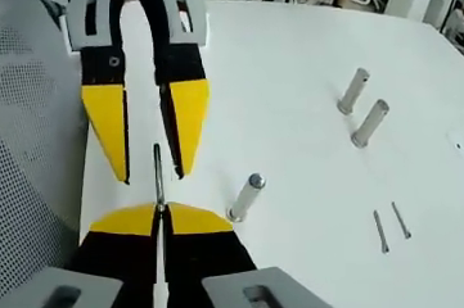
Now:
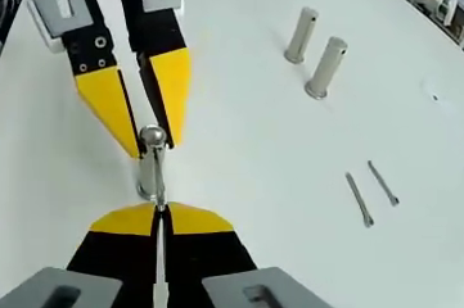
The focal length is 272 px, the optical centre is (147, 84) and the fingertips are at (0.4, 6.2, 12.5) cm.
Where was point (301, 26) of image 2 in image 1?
[354, 84]
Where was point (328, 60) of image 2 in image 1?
[373, 117]
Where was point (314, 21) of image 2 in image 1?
[365, 81]
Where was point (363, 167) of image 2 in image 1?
[387, 207]
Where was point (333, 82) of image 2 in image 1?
[374, 136]
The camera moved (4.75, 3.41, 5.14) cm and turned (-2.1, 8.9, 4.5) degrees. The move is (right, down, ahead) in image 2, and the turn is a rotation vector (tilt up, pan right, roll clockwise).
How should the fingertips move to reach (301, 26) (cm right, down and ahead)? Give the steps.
Same point in image 1: (354, 84)
Lens distortion: too large to triangulate
Depth by eye ~ 26.3 cm
Right of the camera ~ 17.0 cm
Down from the camera ~ -6.4 cm
From the fingertips = (right, down, depth) - fingertips = (17.0, -6.4, 26.3) - (0.4, 6.2, 12.5) = (16.6, -12.6, 13.8) cm
Between the fingers? no
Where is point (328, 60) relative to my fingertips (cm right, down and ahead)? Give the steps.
Same point in image 1: (373, 117)
Lens distortion: too large to triangulate
Depth by eye ~ 21.9 cm
Right of the camera ~ 17.3 cm
Down from the camera ~ -2.2 cm
From the fingertips = (right, down, depth) - fingertips = (17.3, -2.2, 21.9) - (0.4, 6.2, 12.5) = (16.9, -8.4, 9.4) cm
Between the fingers? no
